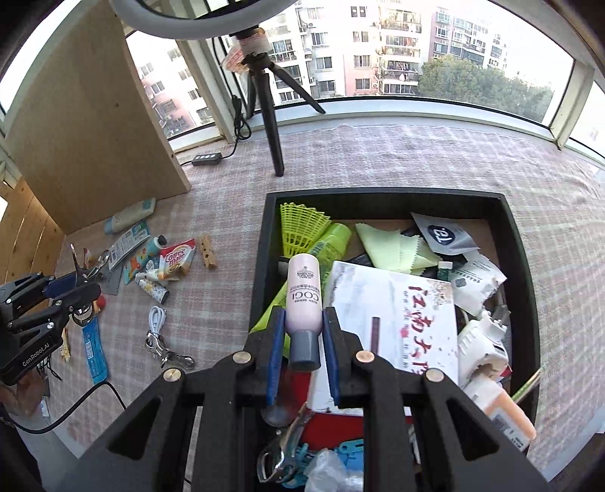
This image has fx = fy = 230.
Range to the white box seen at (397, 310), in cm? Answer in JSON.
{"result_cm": 17.0}
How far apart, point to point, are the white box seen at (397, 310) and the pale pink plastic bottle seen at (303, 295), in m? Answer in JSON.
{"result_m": 0.096}
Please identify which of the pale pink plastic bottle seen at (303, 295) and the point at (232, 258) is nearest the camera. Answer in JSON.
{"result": "pale pink plastic bottle seen at (303, 295)"}
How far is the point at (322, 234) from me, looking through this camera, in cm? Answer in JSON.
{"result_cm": 25.8}
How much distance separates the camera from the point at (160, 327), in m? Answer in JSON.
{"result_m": 0.259}
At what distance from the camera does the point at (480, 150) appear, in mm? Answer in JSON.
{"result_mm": 312}
